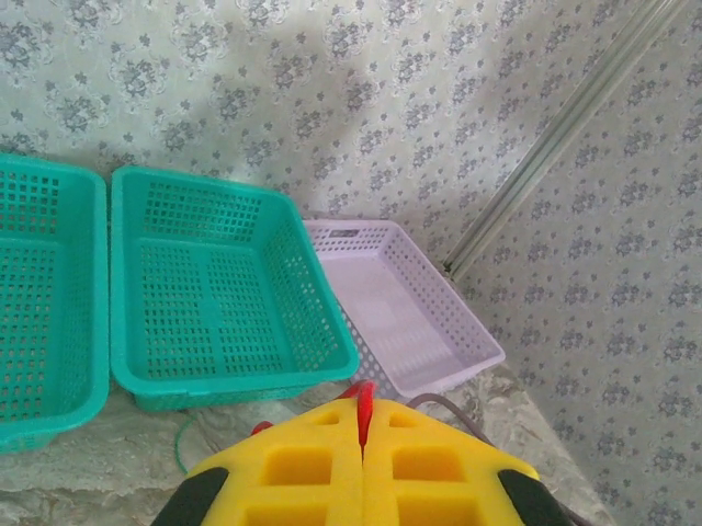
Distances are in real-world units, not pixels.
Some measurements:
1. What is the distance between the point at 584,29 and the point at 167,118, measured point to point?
~67.3 centimeters
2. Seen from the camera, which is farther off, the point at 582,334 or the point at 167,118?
the point at 582,334
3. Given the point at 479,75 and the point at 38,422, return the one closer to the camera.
the point at 38,422
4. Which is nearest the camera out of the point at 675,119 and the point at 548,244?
the point at 675,119
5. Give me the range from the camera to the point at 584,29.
~70.5 centimeters
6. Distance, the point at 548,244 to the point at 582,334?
~18.5 centimeters
